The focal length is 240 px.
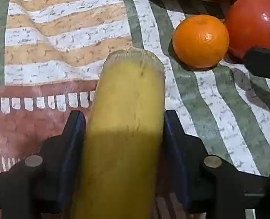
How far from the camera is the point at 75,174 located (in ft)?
0.306

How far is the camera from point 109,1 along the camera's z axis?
0.470 ft

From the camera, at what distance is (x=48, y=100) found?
0.382 ft

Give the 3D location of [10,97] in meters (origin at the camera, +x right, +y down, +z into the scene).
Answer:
(-0.066, -0.004, 0.113)

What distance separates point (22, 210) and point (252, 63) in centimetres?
12.6

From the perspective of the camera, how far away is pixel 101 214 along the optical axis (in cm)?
8.2

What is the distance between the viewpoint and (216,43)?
0.404ft

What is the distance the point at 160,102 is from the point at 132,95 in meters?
0.014

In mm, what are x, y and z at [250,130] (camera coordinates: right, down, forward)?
(66, 15, 125)

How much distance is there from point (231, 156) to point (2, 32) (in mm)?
151

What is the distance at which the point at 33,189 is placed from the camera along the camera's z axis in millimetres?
69

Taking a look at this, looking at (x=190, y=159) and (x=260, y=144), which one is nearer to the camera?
(x=190, y=159)

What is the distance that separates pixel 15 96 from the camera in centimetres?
11.3

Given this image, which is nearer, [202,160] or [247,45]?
[202,160]

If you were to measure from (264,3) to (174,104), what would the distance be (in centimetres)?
8.5

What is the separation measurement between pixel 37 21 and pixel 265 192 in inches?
6.23

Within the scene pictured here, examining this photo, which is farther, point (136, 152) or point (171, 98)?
point (171, 98)

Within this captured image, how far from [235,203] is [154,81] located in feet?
0.213

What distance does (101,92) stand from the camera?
106 mm

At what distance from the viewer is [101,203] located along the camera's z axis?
0.275 feet

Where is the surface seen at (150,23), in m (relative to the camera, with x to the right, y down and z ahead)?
(0.010, -0.055, 0.144)

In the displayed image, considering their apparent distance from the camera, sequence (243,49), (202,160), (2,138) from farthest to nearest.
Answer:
(243,49) > (2,138) > (202,160)

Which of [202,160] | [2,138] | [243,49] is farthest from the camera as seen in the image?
[243,49]
